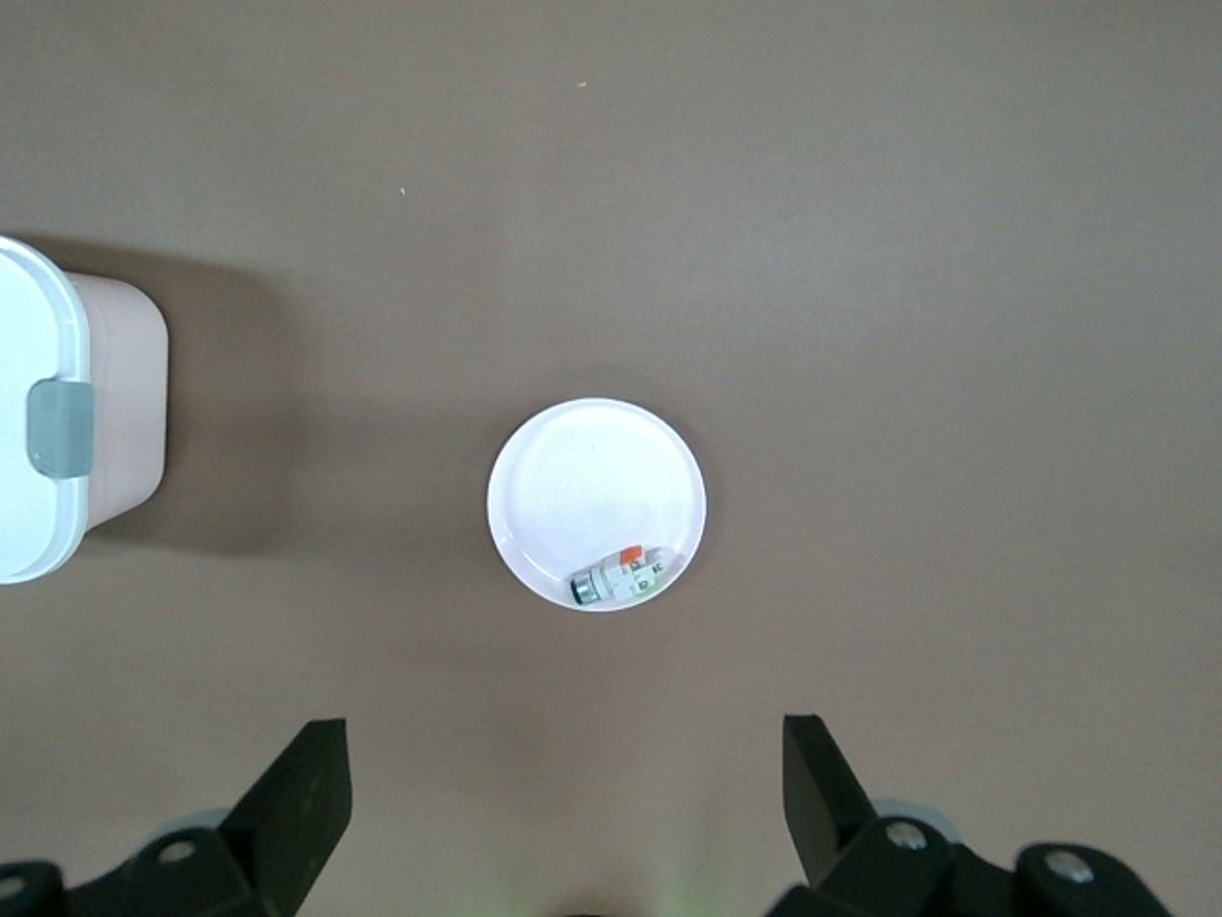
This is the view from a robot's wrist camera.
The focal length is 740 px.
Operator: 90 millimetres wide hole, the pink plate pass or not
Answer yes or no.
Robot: No.
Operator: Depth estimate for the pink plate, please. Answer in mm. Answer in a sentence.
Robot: I'd estimate 636 millimetres.
